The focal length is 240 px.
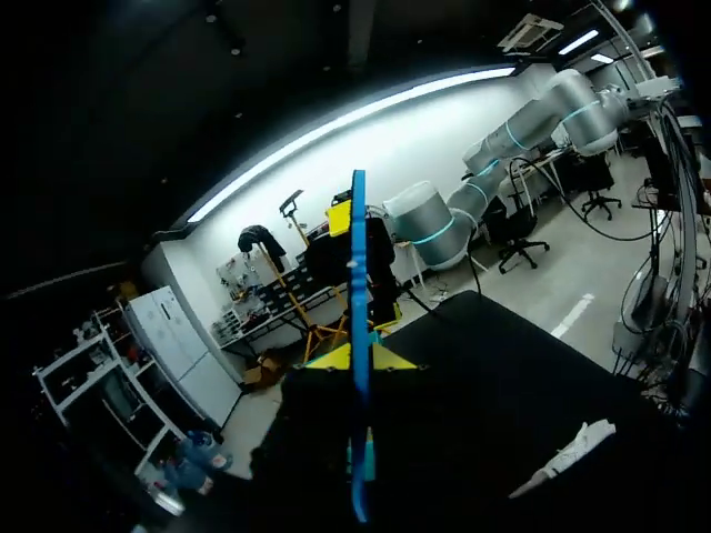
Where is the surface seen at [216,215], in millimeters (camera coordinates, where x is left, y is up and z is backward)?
(2219, 695, -3057)

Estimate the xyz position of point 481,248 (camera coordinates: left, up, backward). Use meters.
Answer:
(-1.775, 0.192, -3.110)

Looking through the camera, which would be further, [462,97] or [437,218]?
[462,97]

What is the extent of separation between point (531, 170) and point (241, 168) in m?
3.99

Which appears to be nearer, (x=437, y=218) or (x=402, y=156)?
(x=437, y=218)

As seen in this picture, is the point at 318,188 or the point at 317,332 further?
the point at 318,188

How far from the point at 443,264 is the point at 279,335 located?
10.883 ft

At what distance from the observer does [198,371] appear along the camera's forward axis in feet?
7.18

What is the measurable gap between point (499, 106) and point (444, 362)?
13.811ft

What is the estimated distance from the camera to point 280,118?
8.639 feet

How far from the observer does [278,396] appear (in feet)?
7.58

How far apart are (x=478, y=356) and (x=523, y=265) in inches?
81.27

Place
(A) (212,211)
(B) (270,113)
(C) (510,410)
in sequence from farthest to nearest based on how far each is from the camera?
(A) (212,211) > (B) (270,113) > (C) (510,410)

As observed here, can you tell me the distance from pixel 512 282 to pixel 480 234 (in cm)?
150.4

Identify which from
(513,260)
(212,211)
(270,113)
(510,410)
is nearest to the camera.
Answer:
(510,410)

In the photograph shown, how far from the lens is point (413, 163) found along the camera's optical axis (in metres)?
2.96

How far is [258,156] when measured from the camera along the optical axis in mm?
2577

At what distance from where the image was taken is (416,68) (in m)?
2.51

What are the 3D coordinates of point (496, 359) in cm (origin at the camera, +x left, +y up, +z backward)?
(-34.8, -25.2, -49.1)

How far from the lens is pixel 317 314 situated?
3170 millimetres

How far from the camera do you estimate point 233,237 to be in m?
3.09

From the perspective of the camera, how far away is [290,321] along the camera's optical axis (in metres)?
2.95

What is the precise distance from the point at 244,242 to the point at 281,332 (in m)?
1.56
